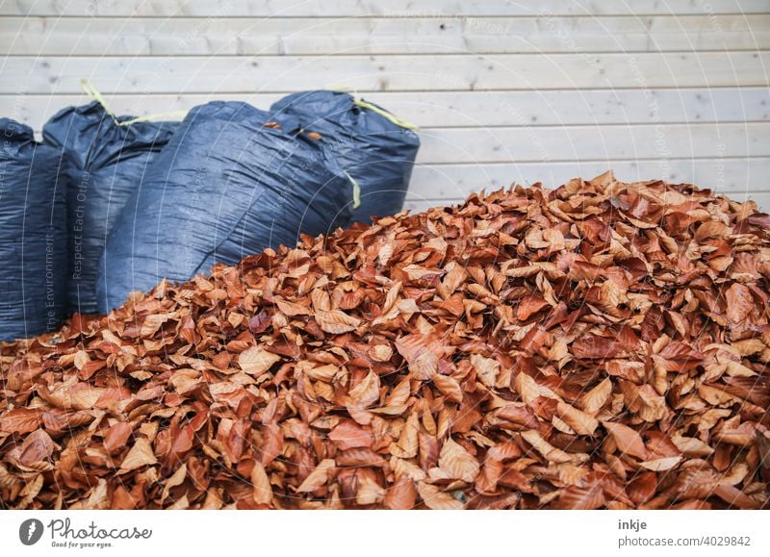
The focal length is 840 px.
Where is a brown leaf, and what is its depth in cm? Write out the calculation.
Pixel: (626, 439)
Endpoints: (603, 421), (646, 456)
Size in the image = sqrt((646 - 603)^2 + (456 - 421)^2) = 55 px
Real size ≈ 8.3 cm
Depth = focal length * real size / size in the image = 840 * 8.3 / 55 = 126.8 cm
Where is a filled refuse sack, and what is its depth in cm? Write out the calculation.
Pixel: (220, 199)
Endpoints: (99, 265), (322, 147)
Size in the image = sqrt((322 - 99)^2 + (265 - 147)^2) = 252 px
Real size ≈ 53.5 cm
Depth = focal length * real size / size in the image = 840 * 53.5 / 252 = 178.3 cm
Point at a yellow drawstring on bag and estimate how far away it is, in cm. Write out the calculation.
Pixel: (117, 122)
Endpoints: (83, 89), (183, 117)
Size in the image = sqrt((183 - 83)^2 + (117 - 89)^2) = 104 px
Real size ≈ 25.8 cm
Depth = focal length * real size / size in the image = 840 * 25.8 / 104 = 208.4 cm
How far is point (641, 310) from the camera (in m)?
1.437
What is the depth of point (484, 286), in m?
1.508
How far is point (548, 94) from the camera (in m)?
2.219
